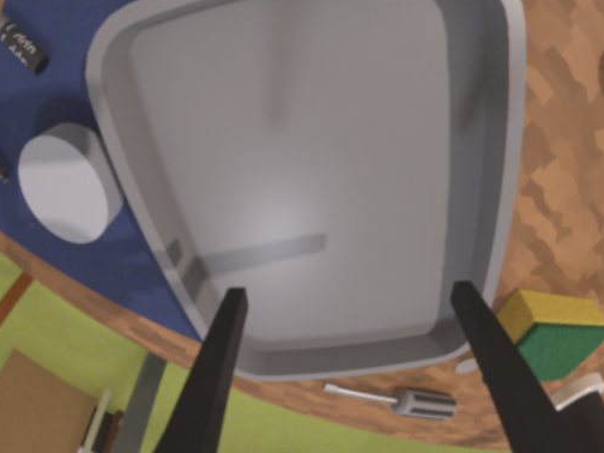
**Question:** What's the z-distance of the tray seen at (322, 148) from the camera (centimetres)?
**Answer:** 13.8

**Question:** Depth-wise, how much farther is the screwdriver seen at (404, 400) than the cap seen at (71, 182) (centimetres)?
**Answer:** 10.2

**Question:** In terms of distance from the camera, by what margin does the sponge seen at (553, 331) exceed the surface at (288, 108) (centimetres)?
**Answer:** 3.1

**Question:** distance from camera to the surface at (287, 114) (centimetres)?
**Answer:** 13.0

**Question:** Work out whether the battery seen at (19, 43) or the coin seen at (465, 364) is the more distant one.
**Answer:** coin

